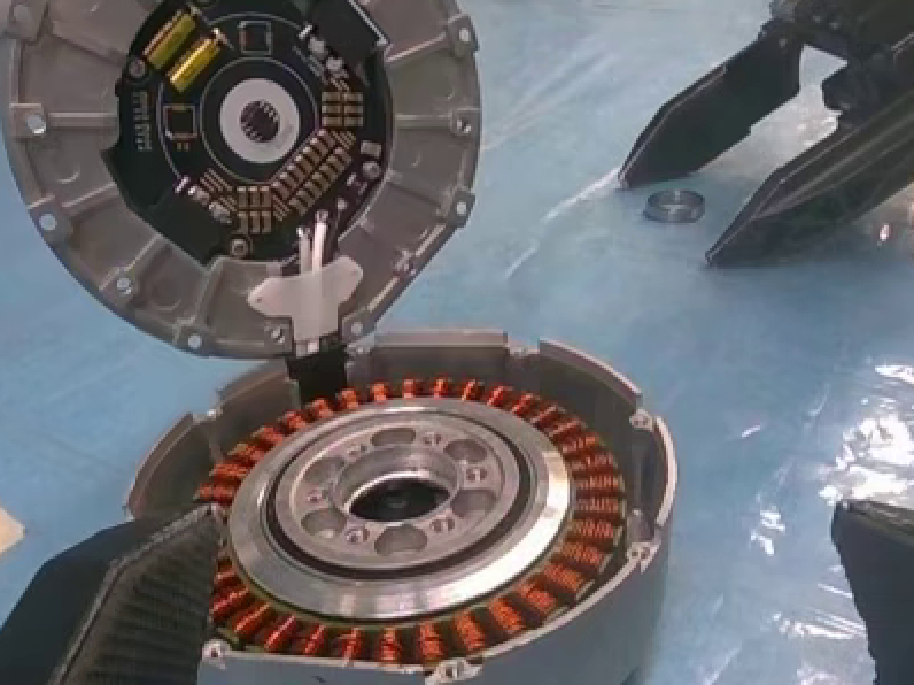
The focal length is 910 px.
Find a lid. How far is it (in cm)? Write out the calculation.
Pixel: (242, 90)
Opposite edges: (5, 126), (478, 126)
Apparent span = 478 - 5 = 473 px
Real span ≈ 9.0 cm
Distance = focal length · real span / apparent span = 910 · 9.0 / 473 = 17.3 cm
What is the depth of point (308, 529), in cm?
15.5
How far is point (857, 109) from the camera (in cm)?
27.4
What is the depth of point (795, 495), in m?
0.200
